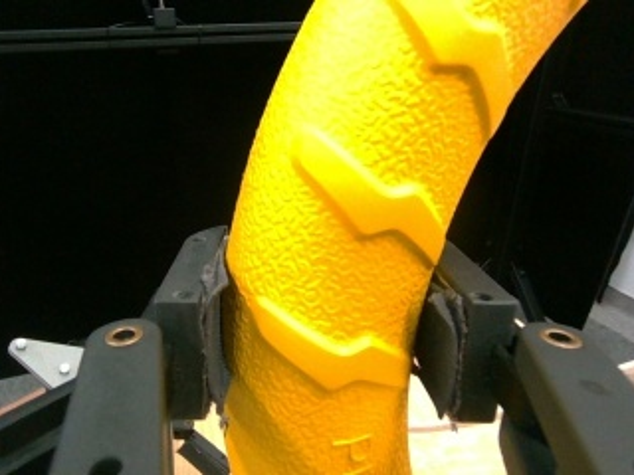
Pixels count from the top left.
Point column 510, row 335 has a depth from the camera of 76 mm.
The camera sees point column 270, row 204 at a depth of 74 mm.
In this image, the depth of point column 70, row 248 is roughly 1017 mm.
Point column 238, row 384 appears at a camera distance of 88 mm.
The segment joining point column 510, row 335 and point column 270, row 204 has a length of 46 mm.
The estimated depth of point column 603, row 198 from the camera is 1226 mm.
